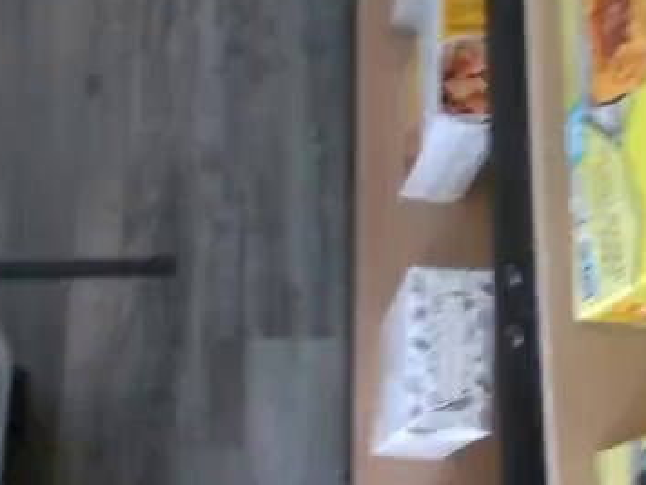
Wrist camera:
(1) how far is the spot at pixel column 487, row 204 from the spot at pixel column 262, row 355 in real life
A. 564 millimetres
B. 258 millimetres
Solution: B.
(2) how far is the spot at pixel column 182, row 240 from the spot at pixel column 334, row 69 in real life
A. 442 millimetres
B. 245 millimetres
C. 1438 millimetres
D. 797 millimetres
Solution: B.
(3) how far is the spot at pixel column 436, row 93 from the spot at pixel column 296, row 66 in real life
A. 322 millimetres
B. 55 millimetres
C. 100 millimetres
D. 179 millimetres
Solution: A.
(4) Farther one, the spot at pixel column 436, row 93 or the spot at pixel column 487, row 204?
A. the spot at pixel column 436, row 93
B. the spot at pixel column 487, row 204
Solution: B.
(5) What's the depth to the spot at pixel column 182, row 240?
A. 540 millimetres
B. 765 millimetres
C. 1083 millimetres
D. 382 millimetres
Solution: C.
